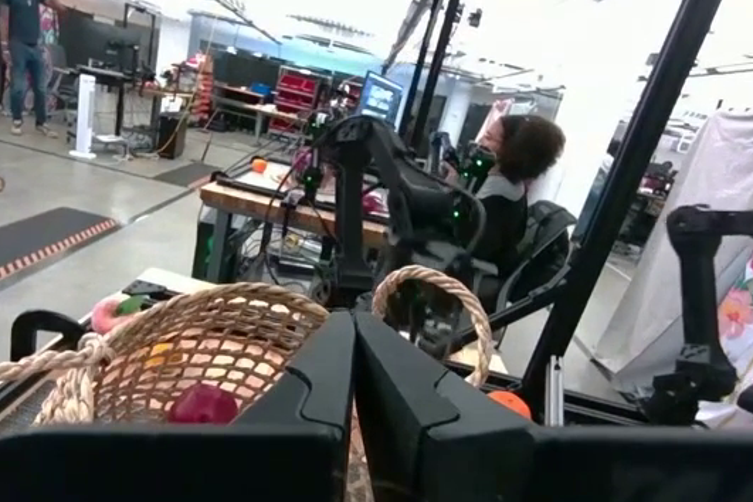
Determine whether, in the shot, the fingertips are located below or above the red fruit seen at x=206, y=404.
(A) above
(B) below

(A)

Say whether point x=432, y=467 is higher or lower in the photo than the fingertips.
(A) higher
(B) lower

(B)

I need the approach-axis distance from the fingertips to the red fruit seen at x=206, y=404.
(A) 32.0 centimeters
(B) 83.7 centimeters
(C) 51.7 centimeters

(A)

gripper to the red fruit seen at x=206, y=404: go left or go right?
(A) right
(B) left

(B)

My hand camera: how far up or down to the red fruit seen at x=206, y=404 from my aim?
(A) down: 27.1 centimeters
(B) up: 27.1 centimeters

(A)

